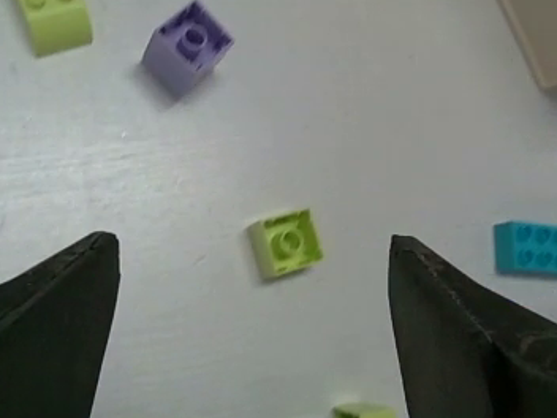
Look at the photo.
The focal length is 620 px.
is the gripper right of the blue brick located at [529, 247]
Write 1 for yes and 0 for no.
0
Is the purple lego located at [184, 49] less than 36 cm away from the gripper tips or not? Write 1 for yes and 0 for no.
1
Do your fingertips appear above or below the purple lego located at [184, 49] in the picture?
In the picture, the fingertips are below the purple lego located at [184, 49].
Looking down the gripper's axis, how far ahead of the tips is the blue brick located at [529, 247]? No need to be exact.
In the gripper's forward direction, the gap from the tips to the blue brick located at [529, 247] measures 14 cm.
